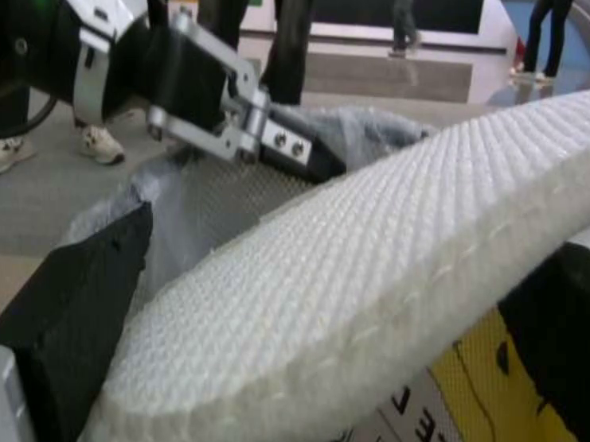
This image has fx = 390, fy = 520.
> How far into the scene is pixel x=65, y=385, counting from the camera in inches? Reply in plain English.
Seen from the camera, pixel x=65, y=385 lies at a depth of 2.9 inches.
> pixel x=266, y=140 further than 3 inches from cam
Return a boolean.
true
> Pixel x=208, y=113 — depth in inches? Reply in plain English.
From the lens, pixel x=208, y=113 is about 6.8 inches away.
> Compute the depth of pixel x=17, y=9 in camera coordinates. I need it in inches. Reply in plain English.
Pixel x=17, y=9 has a depth from the camera of 6.1 inches.
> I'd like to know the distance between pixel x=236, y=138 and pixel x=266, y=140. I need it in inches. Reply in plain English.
Pixel x=266, y=140 lies at a distance from pixel x=236, y=138 of about 0.6 inches.
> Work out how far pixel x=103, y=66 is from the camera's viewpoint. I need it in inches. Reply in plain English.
From the lens, pixel x=103, y=66 is about 6.2 inches away.
